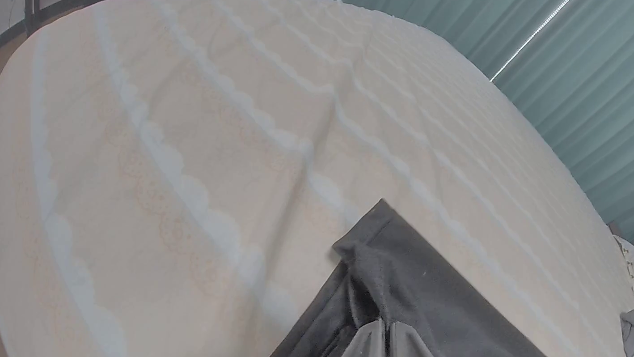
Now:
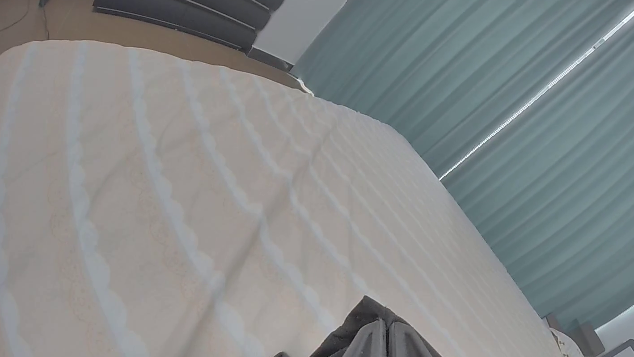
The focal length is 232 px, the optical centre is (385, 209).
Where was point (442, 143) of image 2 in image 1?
[484, 44]
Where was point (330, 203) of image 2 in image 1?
[394, 89]
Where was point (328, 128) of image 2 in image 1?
[370, 28]
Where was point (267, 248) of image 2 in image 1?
[346, 124]
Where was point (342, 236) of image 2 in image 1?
[414, 117]
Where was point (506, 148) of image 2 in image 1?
[557, 41]
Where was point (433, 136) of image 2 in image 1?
[472, 38]
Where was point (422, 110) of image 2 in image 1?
[457, 10]
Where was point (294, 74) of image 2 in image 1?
hidden
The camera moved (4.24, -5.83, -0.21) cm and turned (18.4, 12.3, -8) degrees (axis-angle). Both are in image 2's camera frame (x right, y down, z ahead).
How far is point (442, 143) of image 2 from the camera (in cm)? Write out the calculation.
Same point in image 1: (484, 44)
Lens distortion: too large to triangulate
Depth by eye ≈ 154.7 cm
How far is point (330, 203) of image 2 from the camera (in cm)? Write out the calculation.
Same point in image 1: (394, 89)
Lens distortion: too large to triangulate
Depth by eye ≈ 34.5 cm
